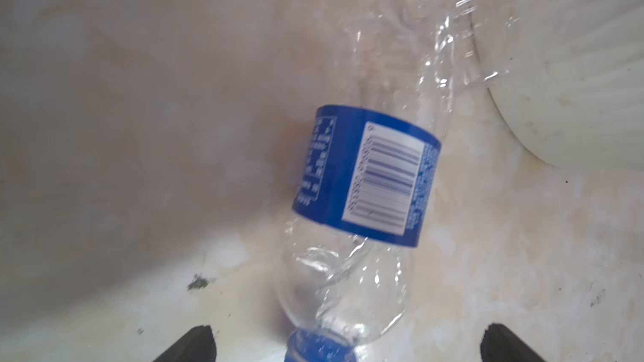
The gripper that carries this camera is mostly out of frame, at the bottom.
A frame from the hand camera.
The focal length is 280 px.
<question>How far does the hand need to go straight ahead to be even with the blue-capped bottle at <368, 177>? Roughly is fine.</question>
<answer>3 centimetres.</answer>
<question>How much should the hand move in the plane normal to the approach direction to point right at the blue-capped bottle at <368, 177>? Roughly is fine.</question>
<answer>Right by 1 centimetre; up by 4 centimetres.</answer>
